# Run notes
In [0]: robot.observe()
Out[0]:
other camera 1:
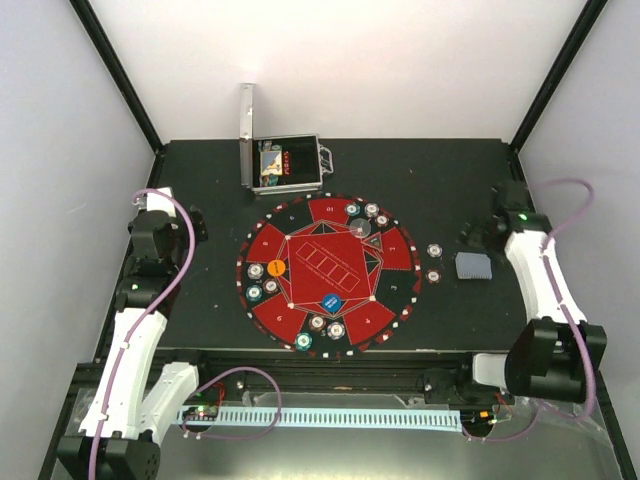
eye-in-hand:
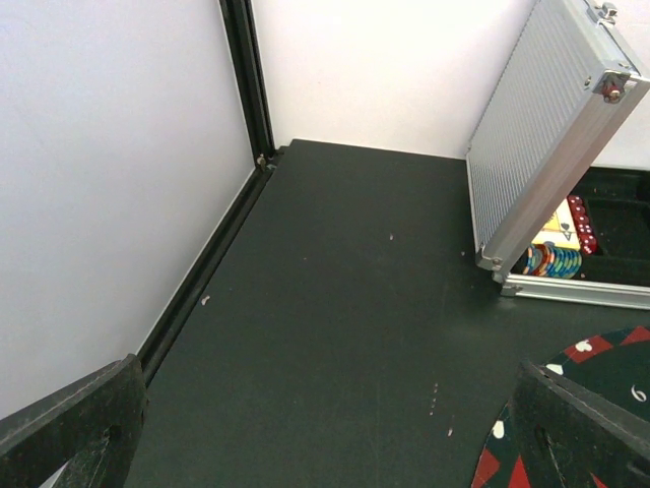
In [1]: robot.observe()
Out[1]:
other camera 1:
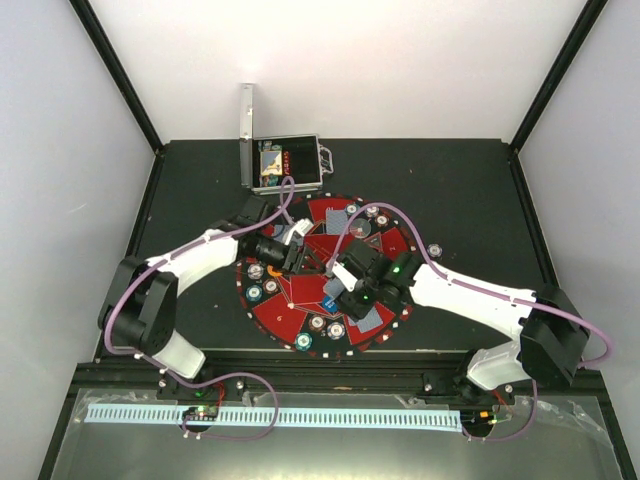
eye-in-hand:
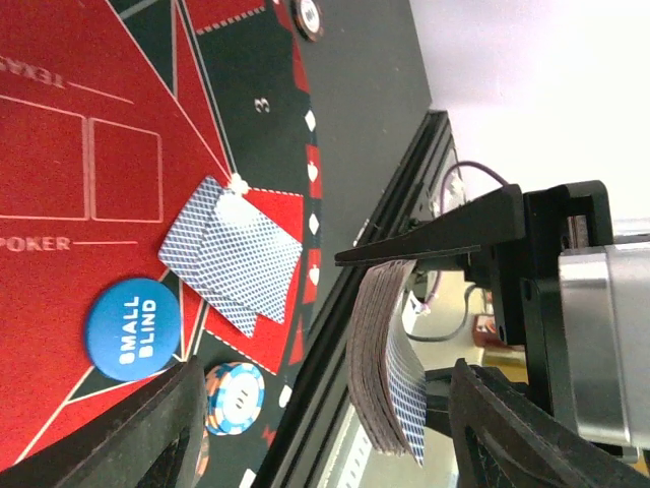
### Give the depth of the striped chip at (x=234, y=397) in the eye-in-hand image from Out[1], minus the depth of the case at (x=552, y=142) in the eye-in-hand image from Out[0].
-68 mm

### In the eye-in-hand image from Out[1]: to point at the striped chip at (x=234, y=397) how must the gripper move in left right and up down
55 mm to the left; 105 mm down

